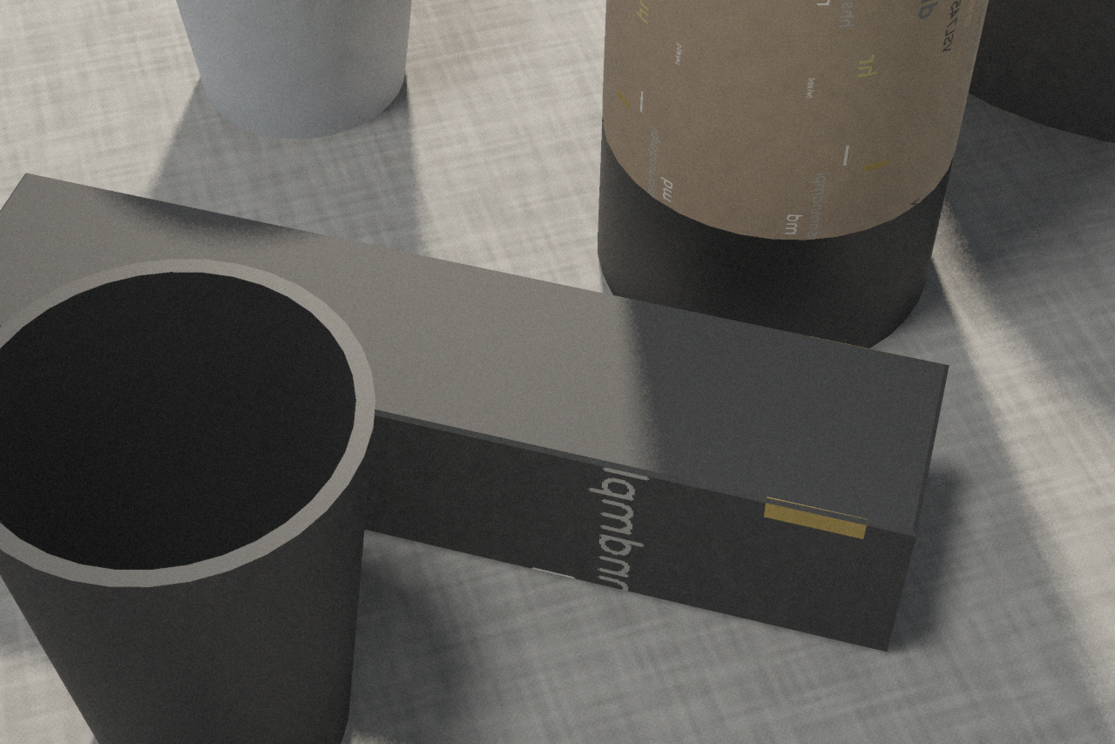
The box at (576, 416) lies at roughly 36.3 cm from the camera.
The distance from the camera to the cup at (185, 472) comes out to 35.0 cm.
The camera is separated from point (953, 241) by 45.0 cm.
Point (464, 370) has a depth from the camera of 37.0 cm.
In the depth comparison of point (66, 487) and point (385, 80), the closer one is point (66, 487).
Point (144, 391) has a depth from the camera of 33.5 cm.
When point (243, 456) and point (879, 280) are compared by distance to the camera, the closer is point (243, 456).
